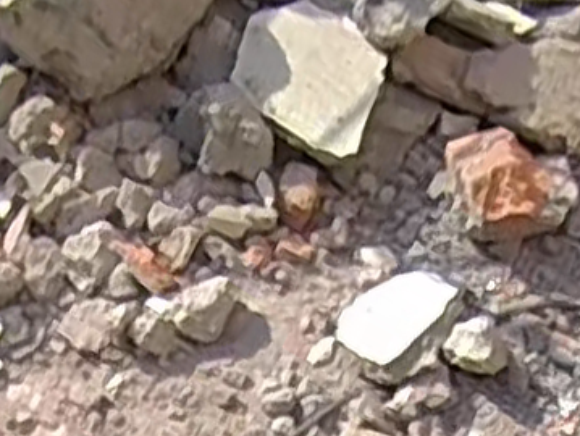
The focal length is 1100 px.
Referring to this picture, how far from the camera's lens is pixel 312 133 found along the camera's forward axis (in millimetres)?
956

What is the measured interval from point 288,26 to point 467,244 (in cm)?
25.9

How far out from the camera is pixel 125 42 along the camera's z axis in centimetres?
99.2

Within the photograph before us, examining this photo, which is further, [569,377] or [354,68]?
[354,68]

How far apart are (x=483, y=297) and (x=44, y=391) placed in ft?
1.220

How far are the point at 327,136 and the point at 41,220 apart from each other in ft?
0.846

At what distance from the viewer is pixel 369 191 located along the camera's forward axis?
0.986 metres

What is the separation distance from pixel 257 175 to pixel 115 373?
214mm

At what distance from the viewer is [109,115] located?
1.029 m

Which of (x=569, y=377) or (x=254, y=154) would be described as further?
(x=254, y=154)

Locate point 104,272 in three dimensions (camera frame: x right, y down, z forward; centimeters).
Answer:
(-15.6, 4.6, 92.7)

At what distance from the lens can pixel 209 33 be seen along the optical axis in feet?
3.360

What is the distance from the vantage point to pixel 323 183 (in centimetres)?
97.4

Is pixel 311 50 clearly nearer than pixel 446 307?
No

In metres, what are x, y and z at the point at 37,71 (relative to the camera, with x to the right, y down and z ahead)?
(-0.234, -0.135, 1.045)

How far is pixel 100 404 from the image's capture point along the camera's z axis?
87.6 centimetres

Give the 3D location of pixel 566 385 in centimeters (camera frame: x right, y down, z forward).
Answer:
(22.0, 13.3, 86.7)

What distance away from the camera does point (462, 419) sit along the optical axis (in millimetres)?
854

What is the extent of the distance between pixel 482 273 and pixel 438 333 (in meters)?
0.099

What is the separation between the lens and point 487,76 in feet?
3.274

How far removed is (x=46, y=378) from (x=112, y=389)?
5.6 cm
